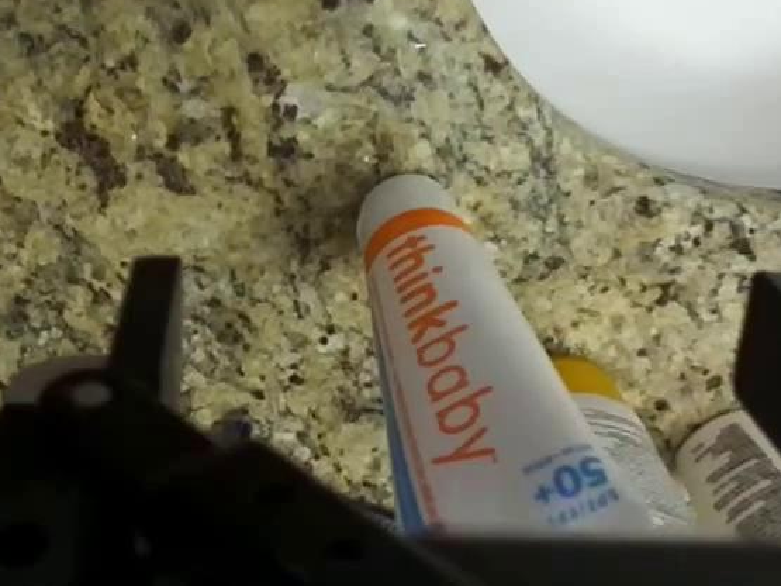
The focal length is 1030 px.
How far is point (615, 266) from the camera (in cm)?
36.2
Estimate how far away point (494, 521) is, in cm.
21.2
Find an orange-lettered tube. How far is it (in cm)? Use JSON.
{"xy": [503, 466], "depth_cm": 22.1}
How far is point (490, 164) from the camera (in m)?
0.344
